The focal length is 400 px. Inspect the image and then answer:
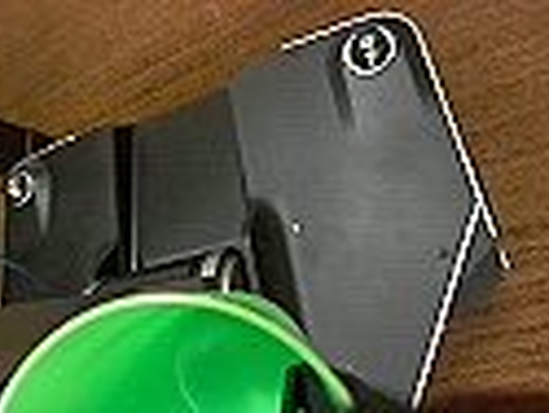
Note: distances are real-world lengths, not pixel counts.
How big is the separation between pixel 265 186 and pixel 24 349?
0.291 m

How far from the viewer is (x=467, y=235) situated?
378mm

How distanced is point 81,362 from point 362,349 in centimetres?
30.3

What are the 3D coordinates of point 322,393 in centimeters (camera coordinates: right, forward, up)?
(1.2, 10.0, -4.7)

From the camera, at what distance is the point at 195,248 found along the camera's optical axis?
50.2 centimetres

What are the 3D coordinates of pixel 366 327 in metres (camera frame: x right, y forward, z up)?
(0.089, 0.387, -0.117)

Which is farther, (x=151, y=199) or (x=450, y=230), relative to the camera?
(x=151, y=199)

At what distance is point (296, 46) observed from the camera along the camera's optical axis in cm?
48.3

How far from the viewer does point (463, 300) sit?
0.412 meters

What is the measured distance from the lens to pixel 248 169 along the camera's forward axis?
1.538 ft

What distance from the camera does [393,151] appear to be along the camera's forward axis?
1.370 feet

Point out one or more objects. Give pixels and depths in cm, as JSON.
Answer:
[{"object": "green bowl", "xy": [164, 358], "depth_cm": 16.2}]

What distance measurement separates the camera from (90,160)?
1.873 feet

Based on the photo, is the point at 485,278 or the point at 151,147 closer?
the point at 485,278

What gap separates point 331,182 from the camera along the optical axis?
432 millimetres

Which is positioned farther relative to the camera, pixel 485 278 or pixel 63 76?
pixel 63 76

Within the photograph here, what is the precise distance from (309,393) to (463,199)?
33.7 centimetres

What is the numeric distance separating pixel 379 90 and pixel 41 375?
40.6cm
